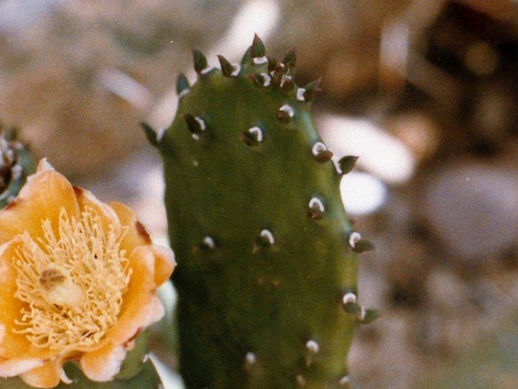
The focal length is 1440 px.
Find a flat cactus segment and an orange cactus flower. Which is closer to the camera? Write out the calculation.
Flat cactus segment: pixel (255, 265), depth: about 45.6 cm
Orange cactus flower: pixel (62, 284), depth: about 38.8 cm
Depths: 38.8 < 45.6
Closer: orange cactus flower
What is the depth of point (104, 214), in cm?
39.4
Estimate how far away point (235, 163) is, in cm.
44.3
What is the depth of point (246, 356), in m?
0.473
